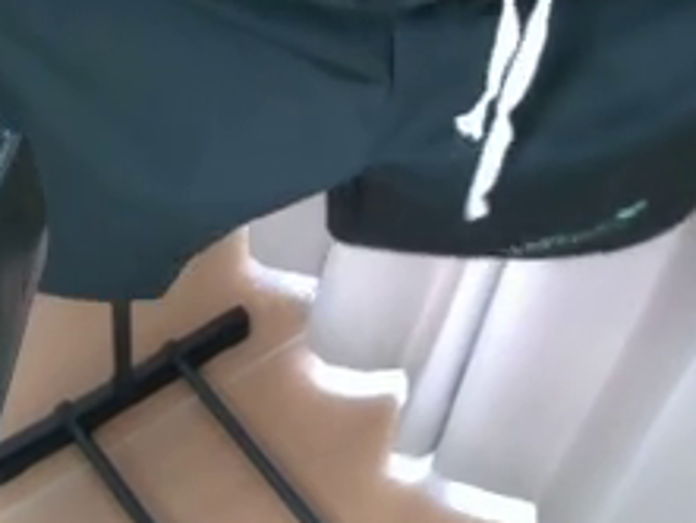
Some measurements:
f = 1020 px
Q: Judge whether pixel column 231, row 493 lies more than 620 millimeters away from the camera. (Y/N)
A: Y
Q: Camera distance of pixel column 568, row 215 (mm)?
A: About 604 millimeters
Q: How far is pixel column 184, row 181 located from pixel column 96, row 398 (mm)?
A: About 866 millimeters
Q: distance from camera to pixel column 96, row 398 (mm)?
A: About 1319 millimeters
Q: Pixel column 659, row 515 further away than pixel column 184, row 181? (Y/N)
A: Y
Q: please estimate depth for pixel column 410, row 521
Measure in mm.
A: About 1305 millimeters
